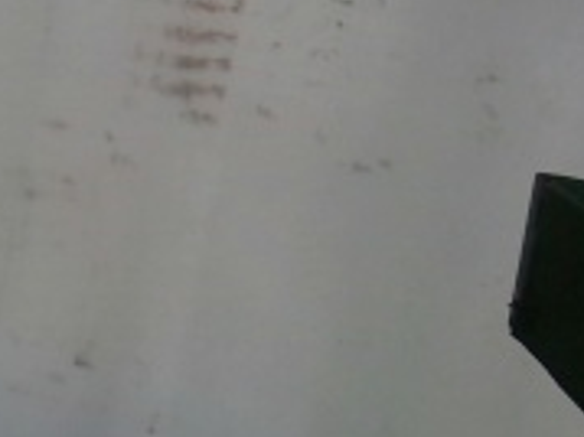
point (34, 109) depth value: 277 mm
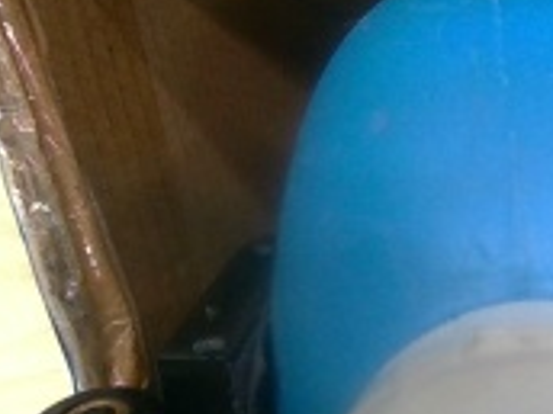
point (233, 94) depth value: 132 mm
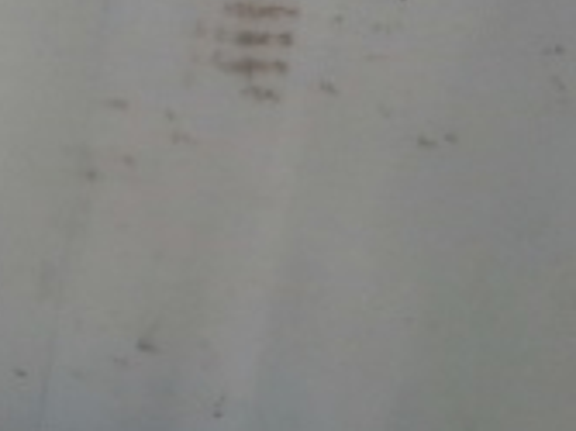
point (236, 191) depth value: 306 mm
